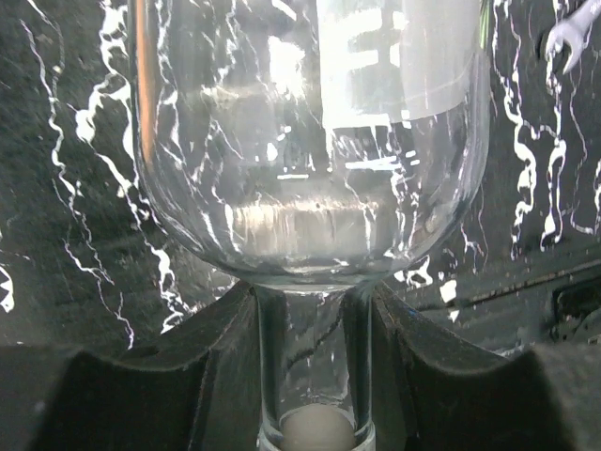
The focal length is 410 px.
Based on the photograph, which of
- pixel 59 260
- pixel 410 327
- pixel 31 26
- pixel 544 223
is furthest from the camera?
pixel 544 223

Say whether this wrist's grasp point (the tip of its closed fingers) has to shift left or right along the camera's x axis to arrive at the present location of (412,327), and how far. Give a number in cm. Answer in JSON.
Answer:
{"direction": "right", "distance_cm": 2.0}

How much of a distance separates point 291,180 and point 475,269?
1.161 ft

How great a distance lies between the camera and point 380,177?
0.310 ft

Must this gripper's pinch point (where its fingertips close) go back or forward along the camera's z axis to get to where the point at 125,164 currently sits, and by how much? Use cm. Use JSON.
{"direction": "forward", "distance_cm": 14.5}

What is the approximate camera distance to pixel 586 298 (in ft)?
1.420

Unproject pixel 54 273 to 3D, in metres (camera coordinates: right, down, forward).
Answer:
(-0.174, 0.034, 0.295)

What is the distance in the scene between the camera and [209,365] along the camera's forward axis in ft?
0.220

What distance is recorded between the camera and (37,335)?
0.981 feet

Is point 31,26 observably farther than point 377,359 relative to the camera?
Yes

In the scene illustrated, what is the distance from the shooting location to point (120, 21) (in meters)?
0.278

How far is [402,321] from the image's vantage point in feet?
0.306

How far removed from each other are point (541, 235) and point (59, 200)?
43.4 centimetres

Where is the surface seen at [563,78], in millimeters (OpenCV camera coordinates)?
(256, -143, 379)

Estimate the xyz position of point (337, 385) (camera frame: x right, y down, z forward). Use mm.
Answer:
(11, 46, 114)

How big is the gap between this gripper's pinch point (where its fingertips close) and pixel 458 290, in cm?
29.2

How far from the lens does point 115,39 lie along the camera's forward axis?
0.914ft

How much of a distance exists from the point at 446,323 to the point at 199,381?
1.251ft

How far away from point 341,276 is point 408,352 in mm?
32

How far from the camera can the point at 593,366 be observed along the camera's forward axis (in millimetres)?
31

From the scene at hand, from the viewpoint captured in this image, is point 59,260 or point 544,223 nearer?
point 59,260

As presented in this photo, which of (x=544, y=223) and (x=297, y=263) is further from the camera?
(x=544, y=223)

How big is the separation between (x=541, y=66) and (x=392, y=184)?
370 mm

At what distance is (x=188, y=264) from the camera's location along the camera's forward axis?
318mm

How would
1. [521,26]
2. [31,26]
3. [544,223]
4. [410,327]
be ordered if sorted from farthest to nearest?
[544,223], [521,26], [31,26], [410,327]

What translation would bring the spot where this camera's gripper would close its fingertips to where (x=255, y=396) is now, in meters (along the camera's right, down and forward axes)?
(-0.017, 0.027, -0.040)

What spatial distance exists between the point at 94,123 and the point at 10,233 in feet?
0.307
